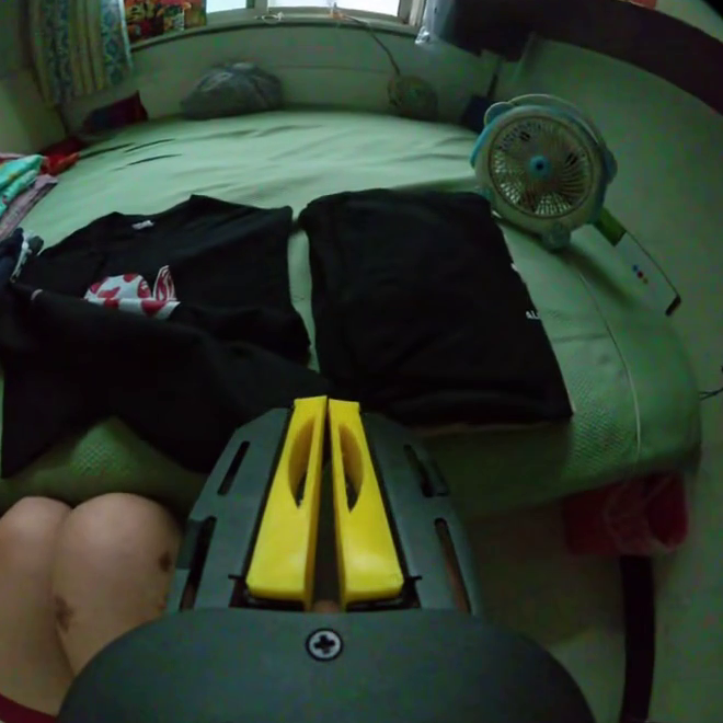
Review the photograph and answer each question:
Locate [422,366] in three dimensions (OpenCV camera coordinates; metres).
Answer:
(0.054, 0.003, 0.269)

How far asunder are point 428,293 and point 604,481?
387 mm

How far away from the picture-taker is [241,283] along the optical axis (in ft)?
1.268

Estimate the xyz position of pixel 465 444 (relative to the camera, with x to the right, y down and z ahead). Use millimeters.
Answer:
(111, 84, 305)

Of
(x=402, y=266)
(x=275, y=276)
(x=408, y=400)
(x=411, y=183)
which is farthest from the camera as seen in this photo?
(x=411, y=183)

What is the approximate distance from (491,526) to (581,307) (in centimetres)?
61.6

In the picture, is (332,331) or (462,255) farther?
(462,255)

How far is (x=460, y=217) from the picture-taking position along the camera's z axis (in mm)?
408

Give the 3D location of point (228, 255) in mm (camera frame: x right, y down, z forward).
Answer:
(-186, -157, 406)

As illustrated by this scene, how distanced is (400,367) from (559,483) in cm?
28.3

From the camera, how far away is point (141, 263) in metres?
0.398

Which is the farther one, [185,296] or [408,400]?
[185,296]

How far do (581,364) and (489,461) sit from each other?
24.2 centimetres

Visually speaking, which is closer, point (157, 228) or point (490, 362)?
point (490, 362)

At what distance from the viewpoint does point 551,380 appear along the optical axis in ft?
1.021

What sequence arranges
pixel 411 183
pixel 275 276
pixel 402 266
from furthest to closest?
pixel 411 183, pixel 275 276, pixel 402 266

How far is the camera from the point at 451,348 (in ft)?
0.940

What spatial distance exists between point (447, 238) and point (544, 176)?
36.8 centimetres

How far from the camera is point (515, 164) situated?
539 mm

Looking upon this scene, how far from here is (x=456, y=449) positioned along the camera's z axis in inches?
11.95

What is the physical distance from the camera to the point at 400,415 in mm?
255

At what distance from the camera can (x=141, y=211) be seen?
493 millimetres

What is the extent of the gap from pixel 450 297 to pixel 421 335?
6.9 cm
